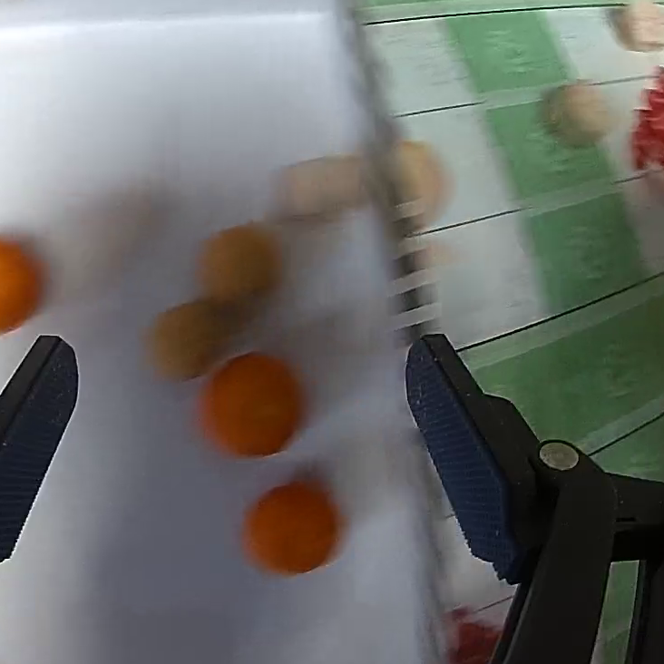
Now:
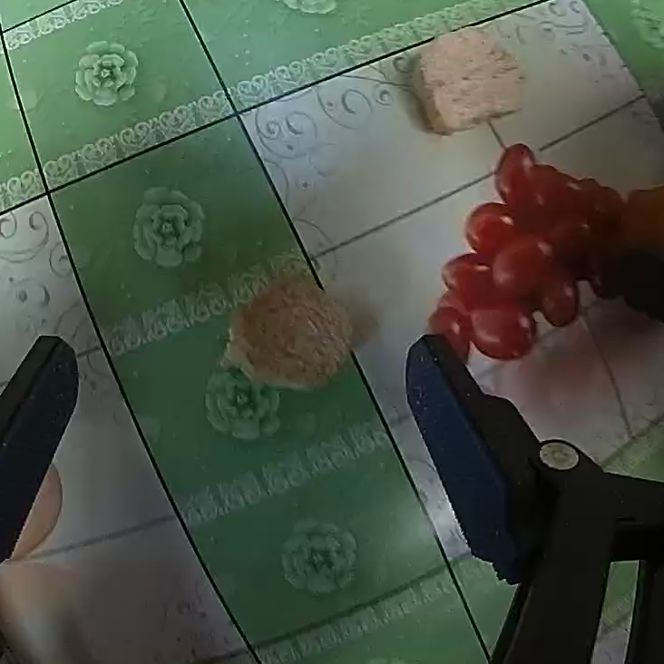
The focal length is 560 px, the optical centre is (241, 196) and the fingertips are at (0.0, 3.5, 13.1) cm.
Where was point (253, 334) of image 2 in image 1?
[554, 116]
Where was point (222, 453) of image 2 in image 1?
[540, 175]
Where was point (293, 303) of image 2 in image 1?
[573, 106]
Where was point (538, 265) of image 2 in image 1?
out of view
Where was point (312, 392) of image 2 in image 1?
[580, 154]
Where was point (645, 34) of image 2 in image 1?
out of view
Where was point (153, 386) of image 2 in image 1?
[507, 131]
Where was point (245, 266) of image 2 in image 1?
[549, 81]
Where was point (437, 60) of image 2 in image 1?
[637, 8]
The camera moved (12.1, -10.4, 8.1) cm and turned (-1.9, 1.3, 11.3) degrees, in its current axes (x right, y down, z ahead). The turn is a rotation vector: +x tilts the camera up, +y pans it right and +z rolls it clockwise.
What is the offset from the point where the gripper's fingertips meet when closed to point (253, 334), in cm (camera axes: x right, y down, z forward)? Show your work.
Match in image 1: (554, 116)
Lens distortion: too large to triangulate
Depth by eye: about 12.2 cm
Right of the camera = (x - centre x) * depth / focal length = (253 - 241) * 12.2 / 560 = 0.3 cm
Down from the camera = (y - centre y) * depth / focal length = (334 - 196) * 12.2 / 560 = 3.0 cm
From the fingertips = (right, down, depth) - fingertips = (0.3, 3.0, 12.2) - (0.0, 3.5, 13.1) = (0.3, -0.5, -0.9) cm
Between the fingers? yes
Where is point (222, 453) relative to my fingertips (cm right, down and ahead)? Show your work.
Match in image 1: (540, 175)
Lens distortion: too large to triangulate
Depth by eye: about 13.1 cm
Right of the camera: about -0.5 cm
Down from the camera: about 6.5 cm
From the fingertips = (right, down, depth) - fingertips = (-0.5, 6.5, 13.1) - (0.0, 3.5, 13.1) = (-0.5, 3.0, 0.0) cm
Between the fingers? no
